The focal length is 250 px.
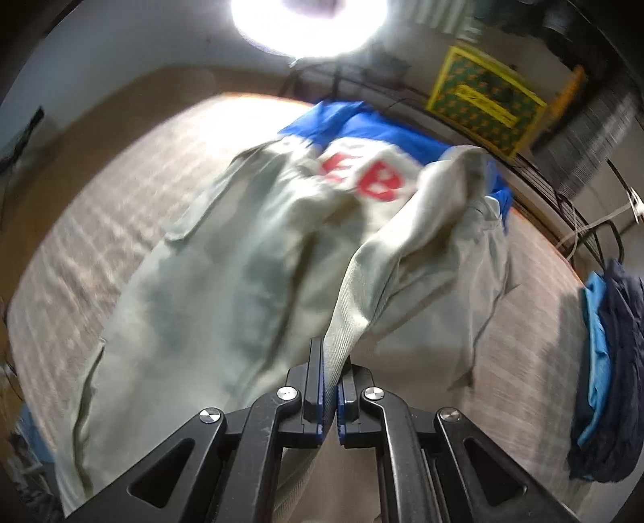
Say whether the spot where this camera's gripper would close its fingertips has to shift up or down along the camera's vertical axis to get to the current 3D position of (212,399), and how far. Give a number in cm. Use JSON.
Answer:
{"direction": "down", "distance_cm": 4.4}

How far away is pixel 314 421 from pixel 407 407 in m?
0.030

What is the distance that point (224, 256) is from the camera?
18.4 cm

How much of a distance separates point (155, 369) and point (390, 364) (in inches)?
6.47

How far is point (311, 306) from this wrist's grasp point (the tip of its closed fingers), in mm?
36

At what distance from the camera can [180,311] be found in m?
0.163

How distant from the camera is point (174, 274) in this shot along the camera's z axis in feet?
0.566

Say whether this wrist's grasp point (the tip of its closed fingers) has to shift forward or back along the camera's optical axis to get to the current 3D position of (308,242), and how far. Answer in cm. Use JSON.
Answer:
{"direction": "forward", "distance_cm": 5.0}

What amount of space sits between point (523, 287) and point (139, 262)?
450 mm

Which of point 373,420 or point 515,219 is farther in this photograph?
point 515,219

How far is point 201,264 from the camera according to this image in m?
0.179

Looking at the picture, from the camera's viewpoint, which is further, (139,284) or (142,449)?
(139,284)

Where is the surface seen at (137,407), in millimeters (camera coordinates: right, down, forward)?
(-135, 93, 123)

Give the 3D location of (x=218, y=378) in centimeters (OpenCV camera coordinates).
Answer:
(-6.9, 6.7, 14.5)

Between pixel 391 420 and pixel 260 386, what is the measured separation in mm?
100

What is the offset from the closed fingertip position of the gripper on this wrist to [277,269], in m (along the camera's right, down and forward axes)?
(-0.032, -0.042, 0.039)

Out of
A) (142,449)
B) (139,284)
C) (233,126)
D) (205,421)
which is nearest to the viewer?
(205,421)

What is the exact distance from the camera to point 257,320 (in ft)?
0.525

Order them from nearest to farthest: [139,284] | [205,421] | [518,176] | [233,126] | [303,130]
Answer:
[205,421] → [139,284] → [303,130] → [233,126] → [518,176]

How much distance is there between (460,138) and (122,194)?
914 mm

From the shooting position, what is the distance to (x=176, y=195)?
24.1 centimetres

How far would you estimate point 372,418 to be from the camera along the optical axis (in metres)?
0.071

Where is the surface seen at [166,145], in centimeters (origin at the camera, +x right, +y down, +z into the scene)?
(-24.7, -21.0, 29.0)

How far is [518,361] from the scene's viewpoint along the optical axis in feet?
0.666

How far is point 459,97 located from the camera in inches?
20.74

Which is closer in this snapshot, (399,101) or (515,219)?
(515,219)

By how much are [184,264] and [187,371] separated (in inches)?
3.32
